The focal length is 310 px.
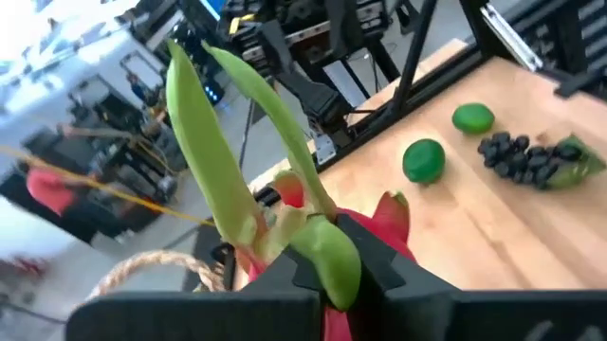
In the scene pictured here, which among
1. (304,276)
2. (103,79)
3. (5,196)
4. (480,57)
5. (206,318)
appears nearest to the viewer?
(206,318)

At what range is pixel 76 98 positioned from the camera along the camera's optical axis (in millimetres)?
4366

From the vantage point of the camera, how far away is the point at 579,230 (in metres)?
0.341

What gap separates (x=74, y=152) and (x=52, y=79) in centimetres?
120.7

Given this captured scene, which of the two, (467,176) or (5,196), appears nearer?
(467,176)

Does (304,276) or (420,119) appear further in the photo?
(420,119)

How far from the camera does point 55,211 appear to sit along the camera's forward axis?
158.28 inches

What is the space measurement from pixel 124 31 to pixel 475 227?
5.849 metres

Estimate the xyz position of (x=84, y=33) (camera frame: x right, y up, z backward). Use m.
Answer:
(-3.259, 2.067, -4.474)

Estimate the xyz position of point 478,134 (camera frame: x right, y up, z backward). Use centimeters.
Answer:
(29.4, 6.7, -51.9)

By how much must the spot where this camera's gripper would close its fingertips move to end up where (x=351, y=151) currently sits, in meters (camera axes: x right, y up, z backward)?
(0.099, 0.073, -0.624)

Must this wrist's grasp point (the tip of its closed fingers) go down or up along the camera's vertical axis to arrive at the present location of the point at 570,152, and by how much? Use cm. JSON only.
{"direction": "up", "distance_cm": 4.5}

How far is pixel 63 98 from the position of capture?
4280 millimetres

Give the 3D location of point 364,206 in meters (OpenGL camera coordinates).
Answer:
(0.113, -0.062, -0.589)

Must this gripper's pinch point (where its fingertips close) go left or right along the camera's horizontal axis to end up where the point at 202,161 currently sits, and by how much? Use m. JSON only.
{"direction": "left", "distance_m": 0.041}

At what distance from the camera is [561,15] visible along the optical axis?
587 mm

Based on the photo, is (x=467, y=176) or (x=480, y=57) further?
(x=480, y=57)

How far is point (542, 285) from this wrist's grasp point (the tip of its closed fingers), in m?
0.346

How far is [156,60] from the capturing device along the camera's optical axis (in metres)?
5.084

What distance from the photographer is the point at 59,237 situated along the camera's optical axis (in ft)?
15.089

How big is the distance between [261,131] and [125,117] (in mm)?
2250

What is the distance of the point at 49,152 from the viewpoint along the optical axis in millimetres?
3822

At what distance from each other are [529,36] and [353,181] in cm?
46.4

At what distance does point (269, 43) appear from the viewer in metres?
0.351

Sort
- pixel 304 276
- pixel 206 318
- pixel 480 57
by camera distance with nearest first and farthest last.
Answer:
1. pixel 206 318
2. pixel 304 276
3. pixel 480 57

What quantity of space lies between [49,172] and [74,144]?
1.467 feet

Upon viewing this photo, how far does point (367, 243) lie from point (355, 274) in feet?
0.038
